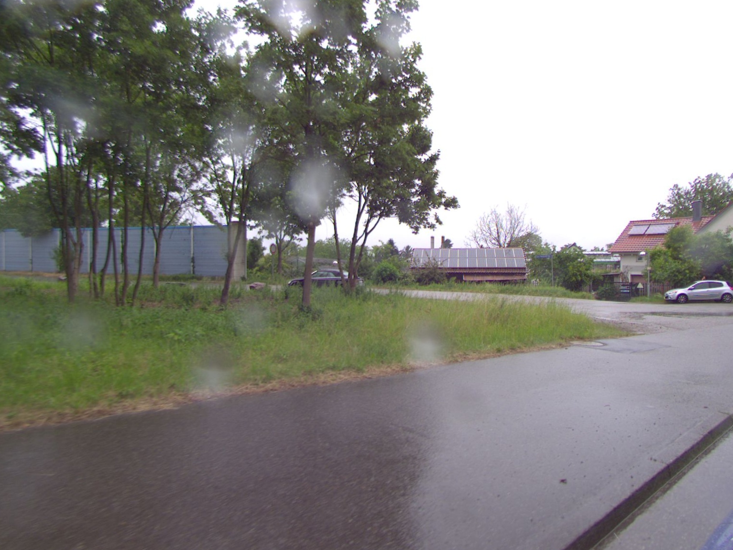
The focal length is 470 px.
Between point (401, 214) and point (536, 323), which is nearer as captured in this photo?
point (536, 323)

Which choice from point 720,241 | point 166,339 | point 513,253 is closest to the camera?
point 166,339

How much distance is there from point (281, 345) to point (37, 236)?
4871cm

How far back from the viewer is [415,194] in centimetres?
1915

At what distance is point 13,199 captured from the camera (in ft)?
165

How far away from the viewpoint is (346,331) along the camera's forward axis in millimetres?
9226

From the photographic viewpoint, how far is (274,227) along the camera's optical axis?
35.0 m

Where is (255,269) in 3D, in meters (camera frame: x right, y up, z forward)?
(-11.29, 0.49, 48.37)

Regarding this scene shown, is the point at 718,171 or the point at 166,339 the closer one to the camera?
the point at 166,339

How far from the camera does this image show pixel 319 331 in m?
9.12

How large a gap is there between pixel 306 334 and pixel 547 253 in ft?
87.7

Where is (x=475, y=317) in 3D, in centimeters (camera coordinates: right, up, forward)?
(233, -87, 1008)

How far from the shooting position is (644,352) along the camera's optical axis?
28.0 feet

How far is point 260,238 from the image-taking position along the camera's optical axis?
3926 centimetres

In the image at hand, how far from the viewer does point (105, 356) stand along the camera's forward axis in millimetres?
5993

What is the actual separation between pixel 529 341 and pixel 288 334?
4.49m

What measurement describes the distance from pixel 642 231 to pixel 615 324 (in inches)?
1448

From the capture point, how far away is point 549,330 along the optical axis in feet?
32.3

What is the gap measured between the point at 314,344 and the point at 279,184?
3457 centimetres

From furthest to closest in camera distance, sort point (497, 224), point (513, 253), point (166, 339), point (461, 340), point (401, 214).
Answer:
point (497, 224) → point (513, 253) → point (401, 214) → point (461, 340) → point (166, 339)

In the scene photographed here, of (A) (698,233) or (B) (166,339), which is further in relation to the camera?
(A) (698,233)

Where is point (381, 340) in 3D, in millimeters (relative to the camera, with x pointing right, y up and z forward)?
(248, -1059, 7954)

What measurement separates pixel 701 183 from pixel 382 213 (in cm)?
7506
